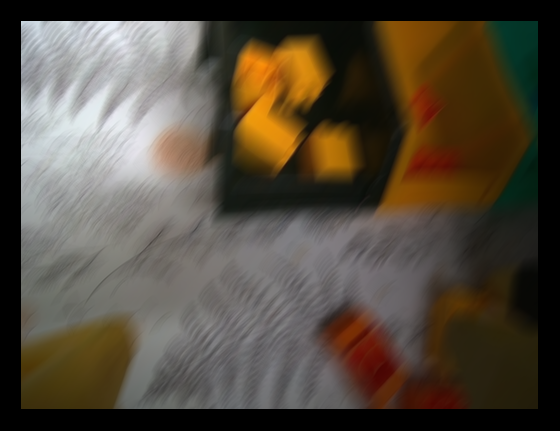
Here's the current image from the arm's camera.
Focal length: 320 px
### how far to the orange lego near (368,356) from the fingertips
141 millimetres

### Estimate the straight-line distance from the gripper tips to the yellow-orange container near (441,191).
207 millimetres

